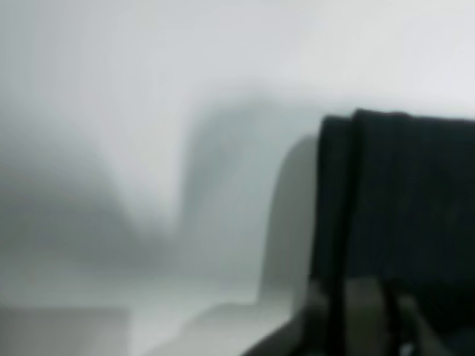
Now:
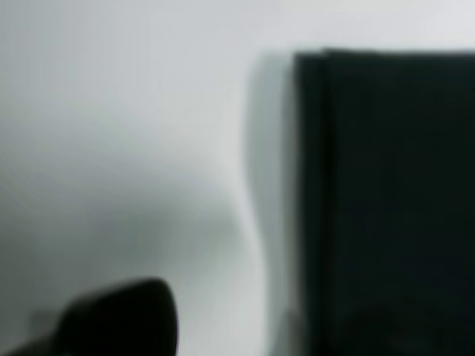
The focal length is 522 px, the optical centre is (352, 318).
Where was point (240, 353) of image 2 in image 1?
out of view
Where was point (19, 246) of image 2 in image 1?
out of view
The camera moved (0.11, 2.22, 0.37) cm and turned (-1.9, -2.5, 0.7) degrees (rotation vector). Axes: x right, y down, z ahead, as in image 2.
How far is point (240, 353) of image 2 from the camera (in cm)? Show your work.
Match in image 1: out of view, so can't triangulate
Depth ≈ 20.3 cm
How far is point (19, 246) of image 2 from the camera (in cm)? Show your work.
Match in image 1: out of view, so can't triangulate
Depth ≈ 19.3 cm
